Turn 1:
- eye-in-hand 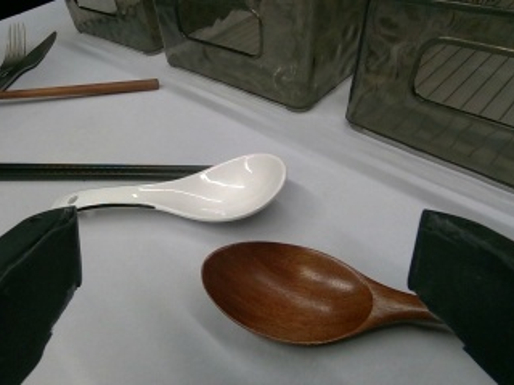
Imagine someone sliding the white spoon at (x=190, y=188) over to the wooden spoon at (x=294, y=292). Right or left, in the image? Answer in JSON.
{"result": "right"}
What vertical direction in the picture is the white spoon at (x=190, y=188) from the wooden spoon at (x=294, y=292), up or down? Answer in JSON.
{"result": "up"}
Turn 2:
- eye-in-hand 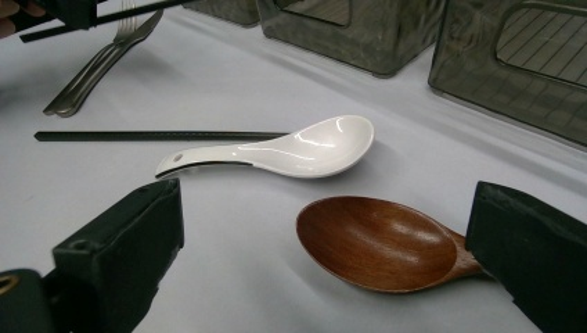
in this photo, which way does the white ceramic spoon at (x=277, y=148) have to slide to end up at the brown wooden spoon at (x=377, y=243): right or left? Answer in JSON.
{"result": "right"}
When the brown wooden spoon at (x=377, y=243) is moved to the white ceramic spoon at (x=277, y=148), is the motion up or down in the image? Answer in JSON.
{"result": "up"}
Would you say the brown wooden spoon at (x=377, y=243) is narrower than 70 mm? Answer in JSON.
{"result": true}
